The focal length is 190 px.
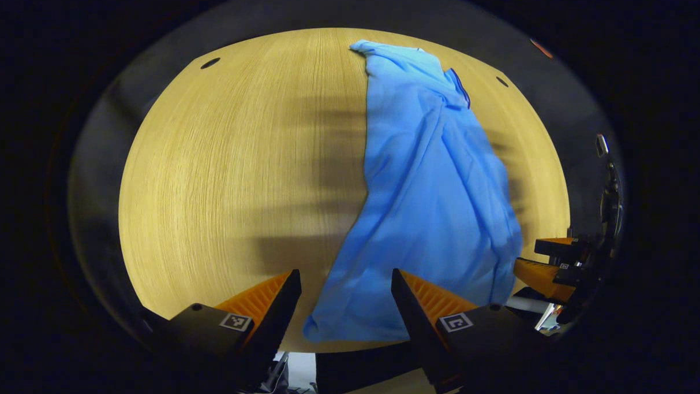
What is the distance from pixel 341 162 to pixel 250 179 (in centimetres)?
10.9

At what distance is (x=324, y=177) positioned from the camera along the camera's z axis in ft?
0.654

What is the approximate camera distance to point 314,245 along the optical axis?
0.599ft

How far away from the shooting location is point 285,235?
181 millimetres

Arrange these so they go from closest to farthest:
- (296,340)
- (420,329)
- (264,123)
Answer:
1. (420,329)
2. (296,340)
3. (264,123)

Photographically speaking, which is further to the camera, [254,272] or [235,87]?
[235,87]

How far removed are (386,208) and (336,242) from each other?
2.66 inches

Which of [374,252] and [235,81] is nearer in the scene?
[374,252]

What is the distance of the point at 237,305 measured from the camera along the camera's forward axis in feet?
0.243

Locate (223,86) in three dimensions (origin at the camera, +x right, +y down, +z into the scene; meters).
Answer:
(-0.238, -0.242, 0.226)

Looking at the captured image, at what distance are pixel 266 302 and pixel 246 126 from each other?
0.776 ft

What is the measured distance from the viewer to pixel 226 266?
164 mm

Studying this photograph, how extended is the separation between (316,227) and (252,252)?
79 mm

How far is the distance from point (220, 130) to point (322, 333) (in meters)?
0.327

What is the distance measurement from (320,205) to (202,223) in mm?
153

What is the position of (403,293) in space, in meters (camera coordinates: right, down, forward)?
(0.038, 0.076, 0.108)

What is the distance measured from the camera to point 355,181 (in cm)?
20.3

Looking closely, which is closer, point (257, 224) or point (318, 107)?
point (257, 224)

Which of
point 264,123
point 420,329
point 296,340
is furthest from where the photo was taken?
point 264,123

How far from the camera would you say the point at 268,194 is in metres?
0.188

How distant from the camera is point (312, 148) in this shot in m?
0.206

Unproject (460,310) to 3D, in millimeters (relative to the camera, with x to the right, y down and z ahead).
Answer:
(64, 72, 72)

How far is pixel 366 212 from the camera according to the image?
0.191 metres
